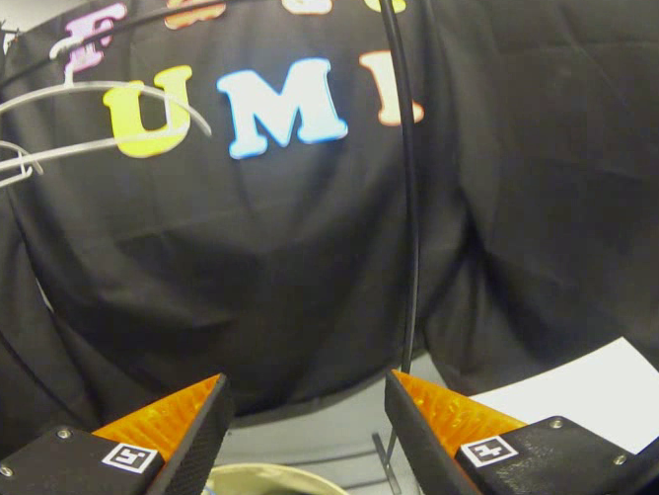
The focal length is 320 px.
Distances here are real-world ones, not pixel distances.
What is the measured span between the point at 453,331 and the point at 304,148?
0.997 metres

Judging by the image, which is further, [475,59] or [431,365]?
[431,365]

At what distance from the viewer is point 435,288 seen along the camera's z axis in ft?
3.799

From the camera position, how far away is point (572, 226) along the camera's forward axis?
0.603 meters

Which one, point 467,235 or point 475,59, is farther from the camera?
point 467,235

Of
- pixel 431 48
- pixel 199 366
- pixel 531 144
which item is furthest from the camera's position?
pixel 199 366

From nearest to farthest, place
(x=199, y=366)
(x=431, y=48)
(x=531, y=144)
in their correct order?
(x=531, y=144), (x=431, y=48), (x=199, y=366)

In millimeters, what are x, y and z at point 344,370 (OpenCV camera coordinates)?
(71, 576, 1225)

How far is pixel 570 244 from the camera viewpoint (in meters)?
0.620

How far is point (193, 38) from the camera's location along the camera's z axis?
2.426 feet

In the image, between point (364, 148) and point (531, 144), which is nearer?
point (531, 144)

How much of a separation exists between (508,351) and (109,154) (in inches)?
62.02

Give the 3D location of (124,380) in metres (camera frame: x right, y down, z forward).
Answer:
(-0.868, 0.671, 1.043)

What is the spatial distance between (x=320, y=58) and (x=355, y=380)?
4.595 ft

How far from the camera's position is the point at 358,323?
1146 mm

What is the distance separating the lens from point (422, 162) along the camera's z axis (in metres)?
0.953

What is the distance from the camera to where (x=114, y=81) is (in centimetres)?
73.7

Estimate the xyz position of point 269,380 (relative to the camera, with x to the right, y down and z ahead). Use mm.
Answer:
(-231, 614, 1161)

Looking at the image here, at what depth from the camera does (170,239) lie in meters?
0.914

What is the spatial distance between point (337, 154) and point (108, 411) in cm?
165.7

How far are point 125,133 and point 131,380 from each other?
112.0cm

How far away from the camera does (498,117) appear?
732 mm

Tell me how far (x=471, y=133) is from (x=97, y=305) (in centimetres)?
145.2
